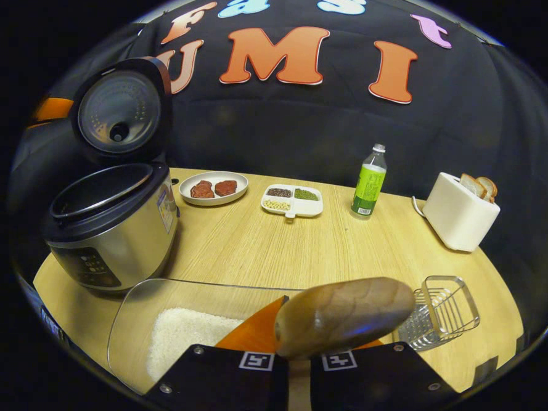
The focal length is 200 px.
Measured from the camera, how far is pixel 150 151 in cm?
31.4

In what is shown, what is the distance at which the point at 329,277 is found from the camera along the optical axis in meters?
0.298

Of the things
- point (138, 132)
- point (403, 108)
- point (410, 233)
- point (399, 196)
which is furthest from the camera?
point (399, 196)

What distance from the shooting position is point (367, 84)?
0.479 metres

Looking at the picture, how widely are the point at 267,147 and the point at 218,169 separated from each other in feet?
0.753

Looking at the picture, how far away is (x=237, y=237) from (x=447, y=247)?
0.508 metres

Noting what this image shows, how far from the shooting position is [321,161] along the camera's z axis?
67.0 cm

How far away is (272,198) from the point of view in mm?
528

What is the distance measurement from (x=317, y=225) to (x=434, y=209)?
0.353 m

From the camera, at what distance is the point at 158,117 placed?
265 millimetres

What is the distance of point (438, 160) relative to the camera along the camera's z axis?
0.538m

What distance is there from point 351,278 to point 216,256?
0.245 m

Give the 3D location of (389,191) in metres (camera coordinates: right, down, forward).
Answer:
(0.441, -0.067, 0.667)

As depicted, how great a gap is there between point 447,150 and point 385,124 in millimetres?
289

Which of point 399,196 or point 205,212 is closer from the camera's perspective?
point 205,212

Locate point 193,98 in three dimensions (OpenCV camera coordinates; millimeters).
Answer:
(-321, -465, 614)

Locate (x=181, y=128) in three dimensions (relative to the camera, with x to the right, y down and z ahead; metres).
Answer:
(-0.387, -0.358, 0.693)

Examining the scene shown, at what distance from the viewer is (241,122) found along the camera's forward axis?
0.651 m

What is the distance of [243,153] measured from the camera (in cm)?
71.9

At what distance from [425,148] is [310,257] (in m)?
0.623

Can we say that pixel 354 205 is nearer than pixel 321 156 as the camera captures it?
Yes

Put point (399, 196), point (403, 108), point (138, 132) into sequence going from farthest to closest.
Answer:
point (399, 196) → point (403, 108) → point (138, 132)

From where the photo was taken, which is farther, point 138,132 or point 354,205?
point 354,205
